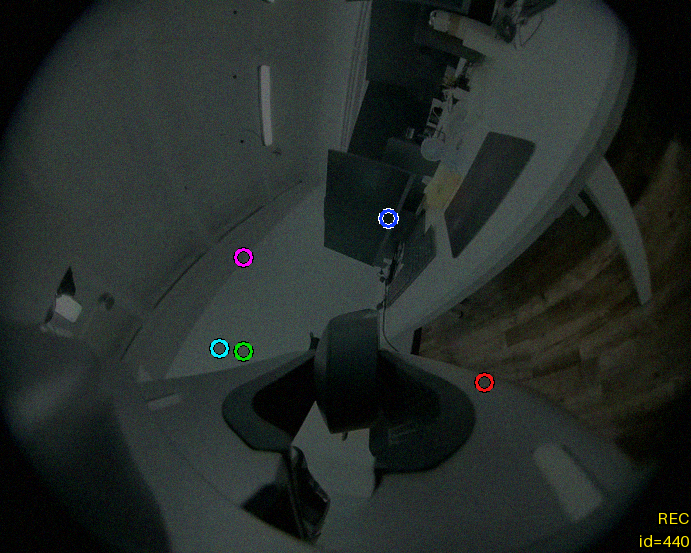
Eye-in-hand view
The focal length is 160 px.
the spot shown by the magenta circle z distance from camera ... 198 cm.
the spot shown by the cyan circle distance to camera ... 132 cm.
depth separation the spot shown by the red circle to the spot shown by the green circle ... 132 cm.
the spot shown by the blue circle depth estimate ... 61 cm.
